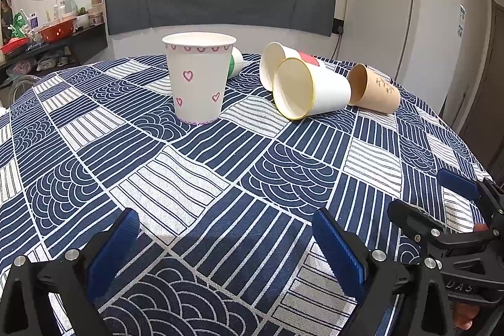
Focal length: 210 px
Operator: The upright white heart-printed paper cup seen at (197, 79) — depth (cm)? A rough figure will do.
Robot: 19 cm.
Operator: width check, the upright white heart-printed paper cup seen at (197, 79) vs 4 cm: is it wider
Robot: Yes.
